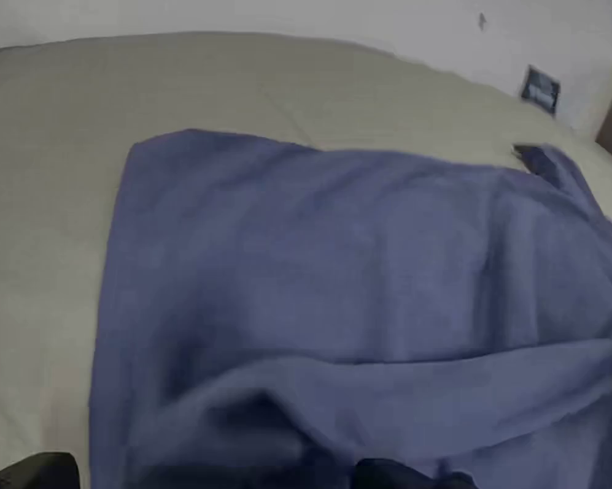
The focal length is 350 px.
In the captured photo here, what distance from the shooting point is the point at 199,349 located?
0.499 ft

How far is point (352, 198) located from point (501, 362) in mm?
153

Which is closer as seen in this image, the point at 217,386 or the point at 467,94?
the point at 217,386

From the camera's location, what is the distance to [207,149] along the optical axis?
26.7cm

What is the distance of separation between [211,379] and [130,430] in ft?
0.141

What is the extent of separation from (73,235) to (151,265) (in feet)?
0.200

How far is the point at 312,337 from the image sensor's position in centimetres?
17.3

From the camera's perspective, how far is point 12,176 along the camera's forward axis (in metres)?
0.217

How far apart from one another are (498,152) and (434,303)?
13.88 inches

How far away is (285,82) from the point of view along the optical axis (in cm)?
44.4

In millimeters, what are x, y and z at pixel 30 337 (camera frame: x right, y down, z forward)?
(-137, 43, 132)

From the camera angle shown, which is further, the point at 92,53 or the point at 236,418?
the point at 92,53

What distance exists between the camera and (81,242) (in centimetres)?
18.2

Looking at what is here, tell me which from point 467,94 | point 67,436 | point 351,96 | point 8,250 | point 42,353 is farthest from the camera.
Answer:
point 467,94

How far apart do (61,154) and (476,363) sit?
34.5cm

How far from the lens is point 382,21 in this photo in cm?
83.2

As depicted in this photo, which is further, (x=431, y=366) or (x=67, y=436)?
(x=431, y=366)

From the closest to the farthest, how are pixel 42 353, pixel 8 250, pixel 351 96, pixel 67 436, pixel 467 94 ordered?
1. pixel 67 436
2. pixel 42 353
3. pixel 8 250
4. pixel 351 96
5. pixel 467 94

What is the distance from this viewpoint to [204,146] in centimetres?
26.9

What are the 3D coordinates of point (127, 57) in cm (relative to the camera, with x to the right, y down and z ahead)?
(-26.7, -32.6, 48.1)

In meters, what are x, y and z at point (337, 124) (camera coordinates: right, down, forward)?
(0.038, -0.127, 0.363)

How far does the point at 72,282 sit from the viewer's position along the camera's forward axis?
0.531ft

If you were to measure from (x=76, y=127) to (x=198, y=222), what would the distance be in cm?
19.7
